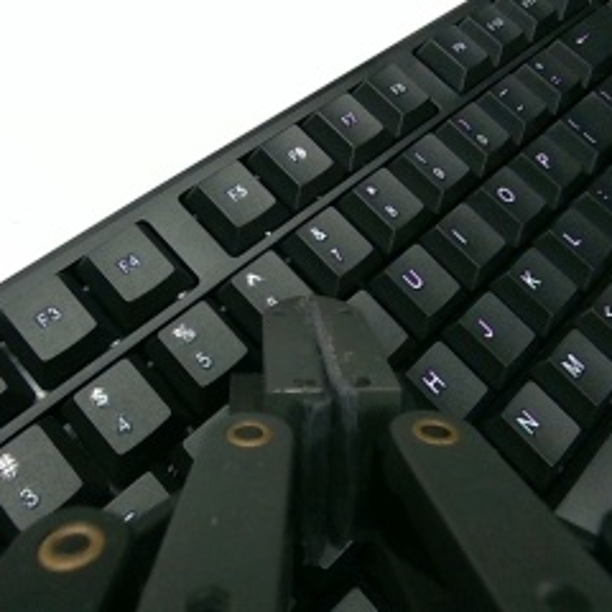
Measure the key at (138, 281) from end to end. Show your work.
True size ≈ 1.7 cm
Edge pixels: (106, 243), (160, 307)
Size in pixels = √((160 − 106)² + (307 − 243)²) = 84 px
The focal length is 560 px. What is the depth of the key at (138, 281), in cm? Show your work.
Depth = focal length × true size ÷ size in pixels = 560 × 1.7 ÷ 84 = 11.3 cm
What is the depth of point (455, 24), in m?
0.163
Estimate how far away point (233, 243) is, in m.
0.121
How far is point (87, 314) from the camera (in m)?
0.105
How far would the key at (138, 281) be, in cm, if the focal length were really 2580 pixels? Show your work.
Depth = focal length × true size ÷ size in pixels = 2580 × 1.7 ÷ 84 = 52.2 cm
